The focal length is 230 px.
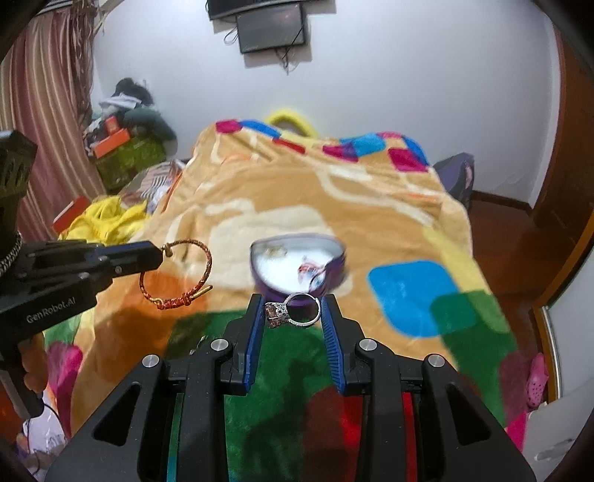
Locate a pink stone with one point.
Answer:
(274,314)

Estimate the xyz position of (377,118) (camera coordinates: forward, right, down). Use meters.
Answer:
(1.157, 0.528, -0.765)

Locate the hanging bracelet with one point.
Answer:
(178, 276)

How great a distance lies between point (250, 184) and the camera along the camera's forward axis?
0.377 metres

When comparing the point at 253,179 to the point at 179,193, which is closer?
the point at 253,179

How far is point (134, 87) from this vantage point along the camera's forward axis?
44.88 inches

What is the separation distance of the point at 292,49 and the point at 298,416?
1.508 meters

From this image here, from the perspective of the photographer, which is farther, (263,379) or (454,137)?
(454,137)

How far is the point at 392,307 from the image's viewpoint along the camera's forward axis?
0.201 m

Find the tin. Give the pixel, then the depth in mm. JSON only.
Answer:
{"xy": [297, 265], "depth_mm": 235}

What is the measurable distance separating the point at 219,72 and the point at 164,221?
1319mm

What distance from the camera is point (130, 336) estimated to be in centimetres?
16.2

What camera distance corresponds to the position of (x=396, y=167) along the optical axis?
22.81 inches

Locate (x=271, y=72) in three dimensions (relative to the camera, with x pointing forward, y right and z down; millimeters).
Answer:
(1092, -105, -1043)

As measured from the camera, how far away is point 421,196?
0.423 meters

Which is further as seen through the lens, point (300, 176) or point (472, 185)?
point (472, 185)

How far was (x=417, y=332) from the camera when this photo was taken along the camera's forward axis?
173 mm

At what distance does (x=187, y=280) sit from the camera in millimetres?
241

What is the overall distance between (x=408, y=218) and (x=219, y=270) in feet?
0.914

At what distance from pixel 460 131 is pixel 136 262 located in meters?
1.666
